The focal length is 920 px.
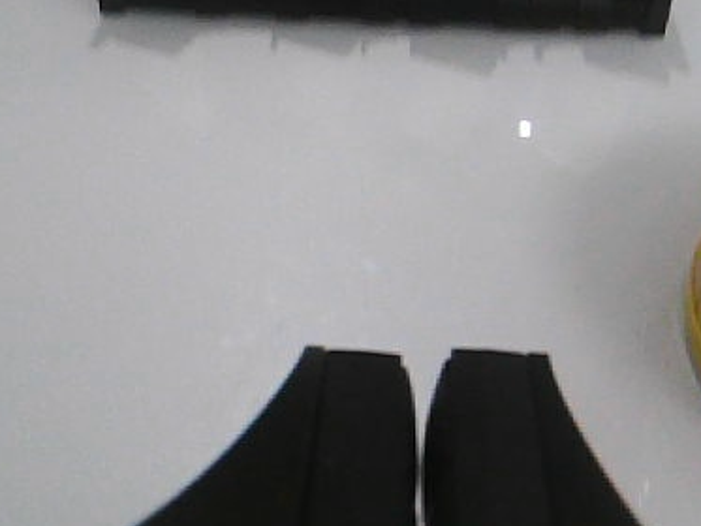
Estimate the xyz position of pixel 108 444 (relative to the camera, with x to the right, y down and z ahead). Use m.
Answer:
(-0.103, 0.077, 0.411)

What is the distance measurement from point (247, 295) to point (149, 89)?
7.96 inches

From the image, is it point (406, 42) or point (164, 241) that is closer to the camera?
point (164, 241)

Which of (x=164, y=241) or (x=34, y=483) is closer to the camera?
(x=34, y=483)

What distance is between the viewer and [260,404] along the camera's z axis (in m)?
0.42

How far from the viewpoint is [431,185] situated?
0.54m

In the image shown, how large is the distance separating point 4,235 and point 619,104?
1.243ft

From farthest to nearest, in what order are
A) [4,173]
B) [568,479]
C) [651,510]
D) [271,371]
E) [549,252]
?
1. [4,173]
2. [549,252]
3. [271,371]
4. [651,510]
5. [568,479]

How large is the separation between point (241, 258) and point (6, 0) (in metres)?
0.33

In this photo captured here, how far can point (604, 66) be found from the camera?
62.2 centimetres

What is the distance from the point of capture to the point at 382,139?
56.5 centimetres

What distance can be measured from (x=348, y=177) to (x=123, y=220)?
0.419 feet

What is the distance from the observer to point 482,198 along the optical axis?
526 mm

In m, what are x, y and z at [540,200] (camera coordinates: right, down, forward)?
(0.110, -0.036, 0.524)

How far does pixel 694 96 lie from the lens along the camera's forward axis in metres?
0.60

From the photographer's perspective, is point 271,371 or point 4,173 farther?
point 4,173

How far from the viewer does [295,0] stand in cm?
65.4

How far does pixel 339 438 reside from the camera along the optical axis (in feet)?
0.32

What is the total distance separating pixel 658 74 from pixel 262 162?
0.28 metres

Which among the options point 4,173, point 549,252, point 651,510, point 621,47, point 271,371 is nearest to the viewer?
point 651,510

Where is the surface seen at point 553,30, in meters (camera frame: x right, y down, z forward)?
(0.147, -0.168, 0.651)

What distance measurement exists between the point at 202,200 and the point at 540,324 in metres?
0.20

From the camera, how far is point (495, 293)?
1.550 ft
